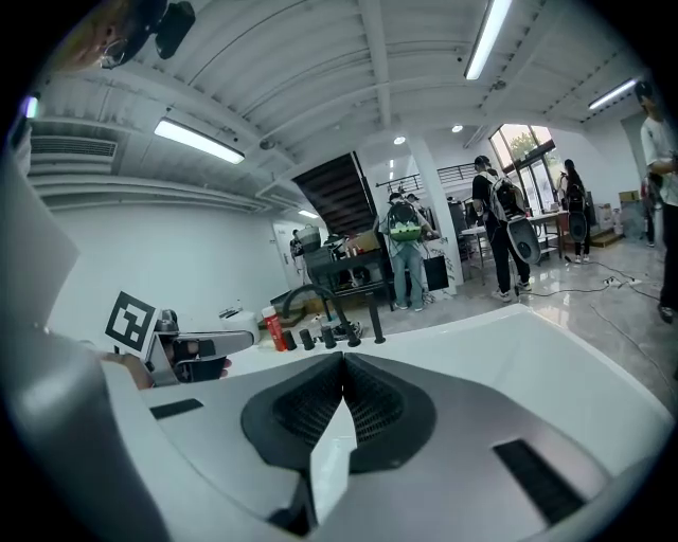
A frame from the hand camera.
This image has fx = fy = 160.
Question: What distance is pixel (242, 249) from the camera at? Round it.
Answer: 148 inches

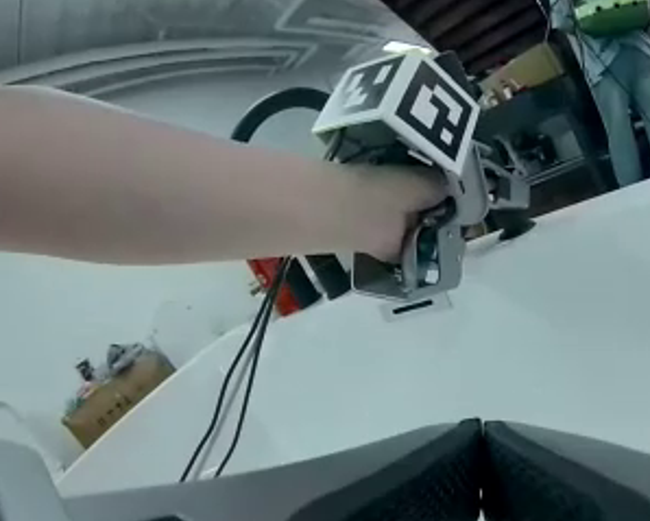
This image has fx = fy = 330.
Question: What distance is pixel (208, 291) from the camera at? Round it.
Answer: 138 inches

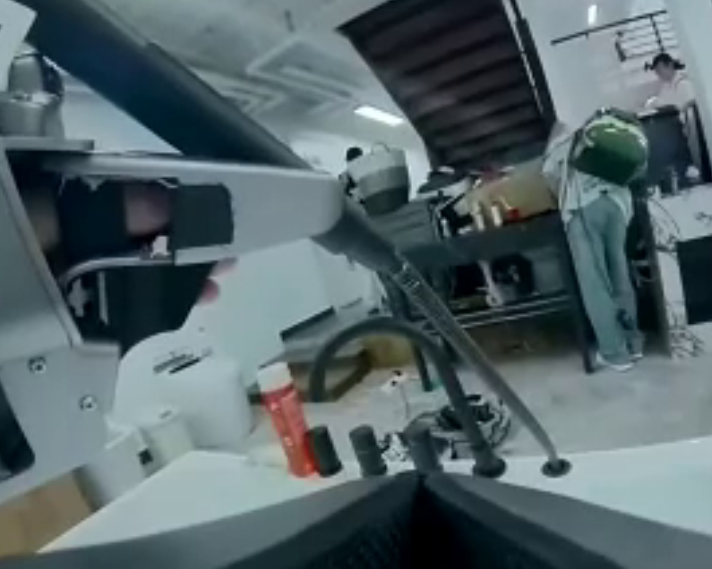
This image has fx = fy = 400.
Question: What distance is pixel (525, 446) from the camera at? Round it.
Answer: 71 inches

